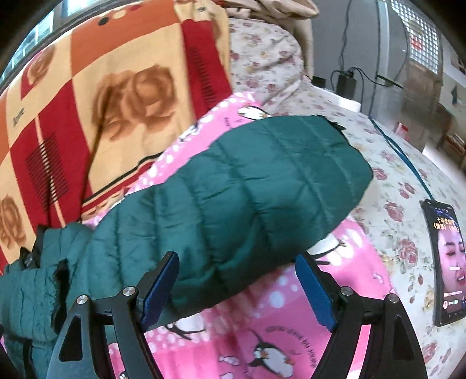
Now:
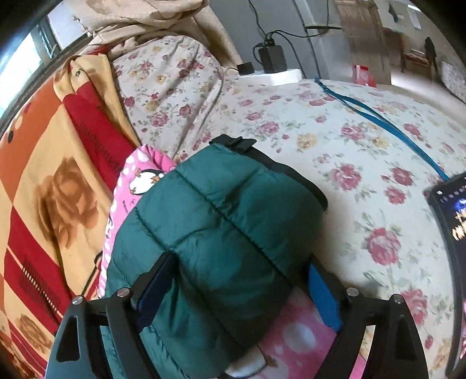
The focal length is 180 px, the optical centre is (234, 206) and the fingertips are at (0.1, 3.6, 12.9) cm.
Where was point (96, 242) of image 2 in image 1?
[152, 145]
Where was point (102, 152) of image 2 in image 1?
[202, 78]
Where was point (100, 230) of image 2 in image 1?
[164, 136]
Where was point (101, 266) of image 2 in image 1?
[152, 165]
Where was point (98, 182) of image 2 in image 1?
[187, 98]
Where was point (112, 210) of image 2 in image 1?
[204, 120]
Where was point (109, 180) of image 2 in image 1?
[196, 102]
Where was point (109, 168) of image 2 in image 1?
[201, 94]
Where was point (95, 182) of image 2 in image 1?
[184, 97]
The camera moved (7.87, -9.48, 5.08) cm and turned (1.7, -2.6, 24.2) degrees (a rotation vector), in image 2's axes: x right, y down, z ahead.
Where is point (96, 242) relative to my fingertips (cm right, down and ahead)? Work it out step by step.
Same point in image 1: (152, 145)
Lens distortion: too large to triangulate
Estimated depth ≈ 24.2 cm
Right of the camera ≈ -24.1 cm
Down from the camera ≈ 6.2 cm
Offset = (right, down, depth) − fingertips = (-24.1, 6.2, 24.2) − (0.1, 3.6, 12.9) = (-24.2, 2.6, 11.3) cm
Between the fingers? no
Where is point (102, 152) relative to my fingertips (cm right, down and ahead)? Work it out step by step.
Same point in image 1: (202, 78)
Lens distortion: too large to triangulate
Estimated depth ≈ 22.4 cm
Right of the camera ≈ -21.3 cm
Down from the camera ≈ -8.8 cm
Offset = (right, down, depth) − fingertips = (-21.3, -8.8, 22.4) − (0.1, 3.6, 12.9) = (-21.4, -12.4, 9.5) cm
Between the fingers? no
